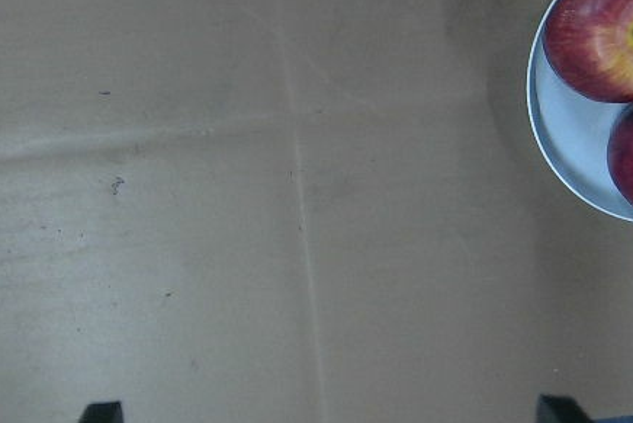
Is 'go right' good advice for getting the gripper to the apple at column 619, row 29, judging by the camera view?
yes
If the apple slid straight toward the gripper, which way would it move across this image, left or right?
left
